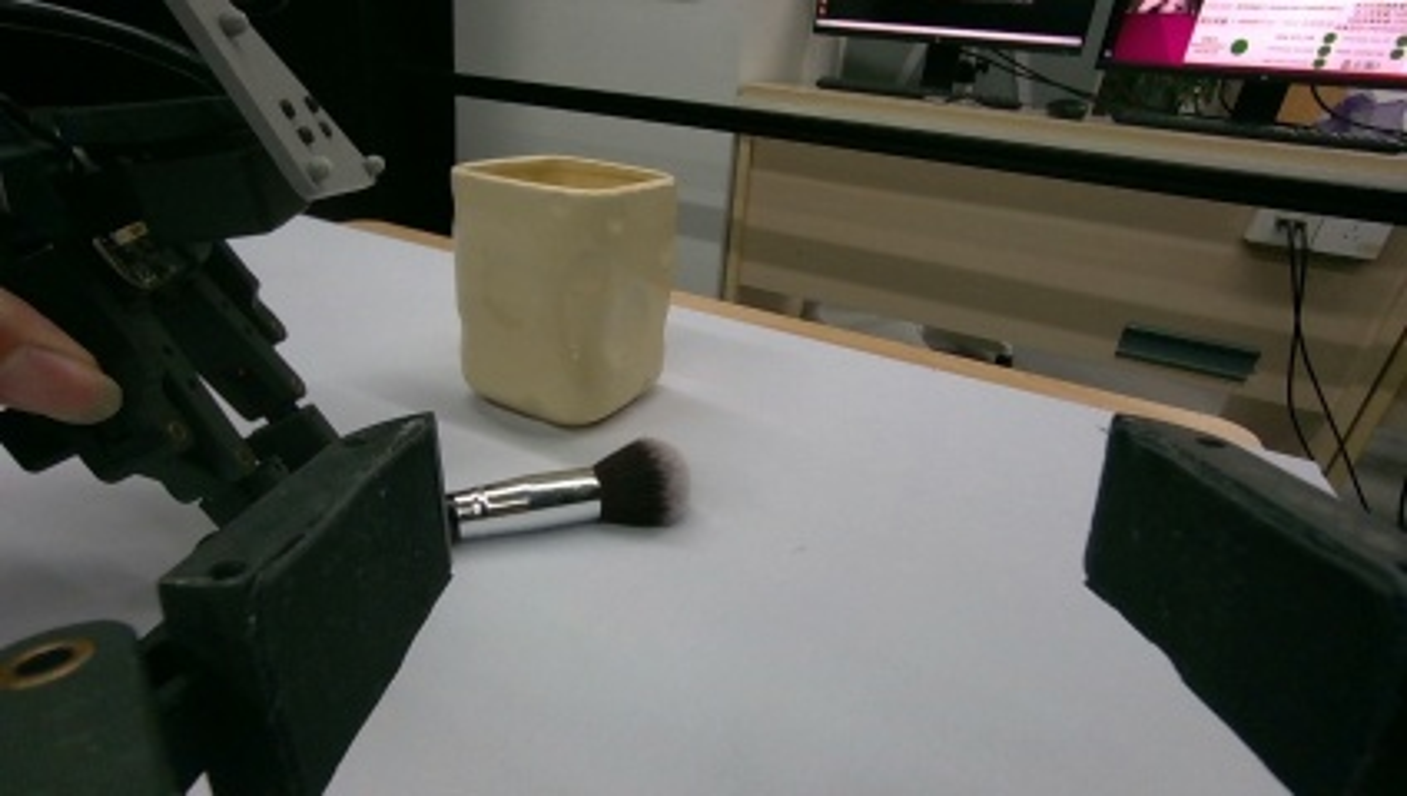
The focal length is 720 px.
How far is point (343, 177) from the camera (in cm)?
20.5
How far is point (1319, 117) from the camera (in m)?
1.45
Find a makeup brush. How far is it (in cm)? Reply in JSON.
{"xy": [628, 489], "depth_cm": 27.0}
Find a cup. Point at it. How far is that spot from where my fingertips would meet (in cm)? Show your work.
Where the fingertips would meet: pixel (758, 452), depth ≈ 11.2 cm
Cup: pixel (565, 220), depth ≈ 28.9 cm
Ahead = object depth - fingertip depth = 28.9 - 11.2 = 17.7 cm
Right of the fingertips ≈ -6.3 cm
Down from the fingertips ≈ -8.0 cm
Straight-line distance = √(ahead² + right² + down²) = √(17.7² + (-6.3)² + (-8.0)²) = 20.4 cm
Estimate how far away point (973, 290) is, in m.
1.43
